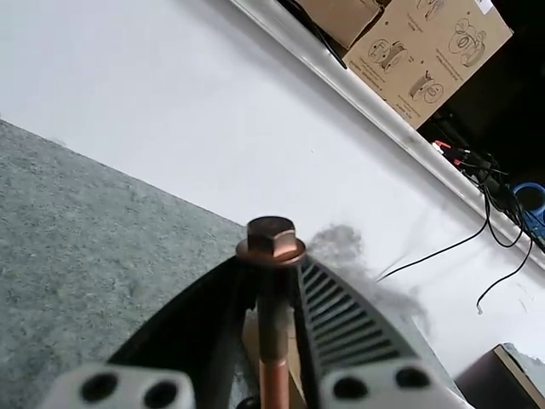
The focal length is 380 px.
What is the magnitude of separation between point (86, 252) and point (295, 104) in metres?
0.316

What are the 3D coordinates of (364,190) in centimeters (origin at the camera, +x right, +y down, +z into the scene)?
(14.9, -2.4, 61.3)

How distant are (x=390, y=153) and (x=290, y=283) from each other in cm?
51.4

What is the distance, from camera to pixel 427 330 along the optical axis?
853 millimetres

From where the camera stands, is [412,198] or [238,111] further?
[412,198]

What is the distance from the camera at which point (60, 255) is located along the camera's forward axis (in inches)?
11.83

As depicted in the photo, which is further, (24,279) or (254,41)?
(254,41)

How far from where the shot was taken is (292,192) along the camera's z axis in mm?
578

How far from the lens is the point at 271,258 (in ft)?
0.387

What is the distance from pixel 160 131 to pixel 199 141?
50 mm

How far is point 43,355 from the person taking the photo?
0.235 metres

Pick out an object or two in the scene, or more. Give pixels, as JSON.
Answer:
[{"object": "bolt", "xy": [273, 332]}]

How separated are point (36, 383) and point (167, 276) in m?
0.151

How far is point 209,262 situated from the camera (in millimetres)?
425

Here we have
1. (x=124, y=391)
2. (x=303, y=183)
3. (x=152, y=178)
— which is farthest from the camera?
(x=303, y=183)

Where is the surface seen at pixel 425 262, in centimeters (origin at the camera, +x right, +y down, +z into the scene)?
(28.8, 10.8, 72.4)

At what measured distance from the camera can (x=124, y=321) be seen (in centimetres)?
29.2

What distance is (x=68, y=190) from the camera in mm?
365
